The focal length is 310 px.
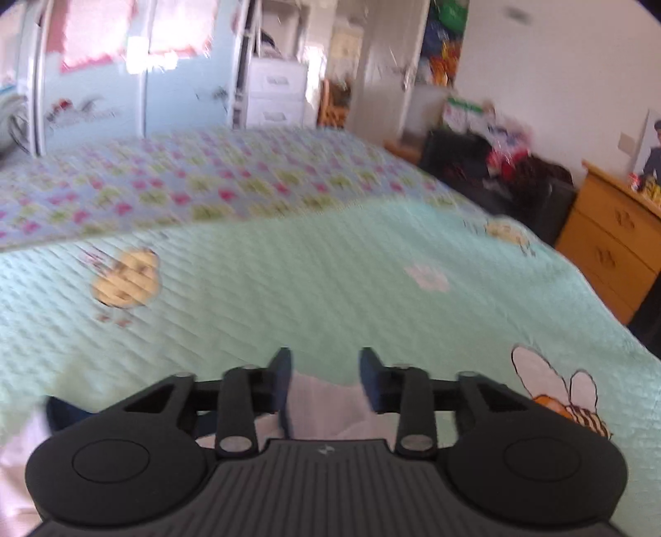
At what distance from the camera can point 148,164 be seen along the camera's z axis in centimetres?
53.2

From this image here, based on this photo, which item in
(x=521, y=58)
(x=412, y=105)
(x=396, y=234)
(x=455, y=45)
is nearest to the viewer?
(x=396, y=234)

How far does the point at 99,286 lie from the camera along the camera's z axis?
0.820ft

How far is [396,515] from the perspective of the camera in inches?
1.54

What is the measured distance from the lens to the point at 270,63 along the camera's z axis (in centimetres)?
154.9

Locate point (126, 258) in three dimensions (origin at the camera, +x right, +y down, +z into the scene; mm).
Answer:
(-219, -25, 288)

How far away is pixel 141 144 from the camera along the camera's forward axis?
659 mm

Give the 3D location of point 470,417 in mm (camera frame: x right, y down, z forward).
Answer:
(41, 38, 74)

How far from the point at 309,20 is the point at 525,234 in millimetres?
2885

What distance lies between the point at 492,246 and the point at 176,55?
6.239 feet

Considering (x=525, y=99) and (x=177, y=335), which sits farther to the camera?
(x=525, y=99)

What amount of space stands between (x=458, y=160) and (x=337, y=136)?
779 mm

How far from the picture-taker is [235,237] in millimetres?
339

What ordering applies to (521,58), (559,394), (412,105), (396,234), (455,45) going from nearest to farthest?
(559,394) → (396,234) → (521,58) → (455,45) → (412,105)

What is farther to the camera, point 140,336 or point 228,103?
point 228,103

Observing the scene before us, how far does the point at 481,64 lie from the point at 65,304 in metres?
2.211

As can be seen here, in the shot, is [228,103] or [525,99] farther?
[228,103]

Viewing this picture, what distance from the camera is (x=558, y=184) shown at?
2.722 feet

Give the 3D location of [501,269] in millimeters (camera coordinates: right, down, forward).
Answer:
(226, -15, 349)

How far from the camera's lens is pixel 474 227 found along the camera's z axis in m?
0.423

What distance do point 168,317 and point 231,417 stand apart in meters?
0.195

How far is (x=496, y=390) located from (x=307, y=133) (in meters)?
0.863

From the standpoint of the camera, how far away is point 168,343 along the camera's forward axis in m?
0.215
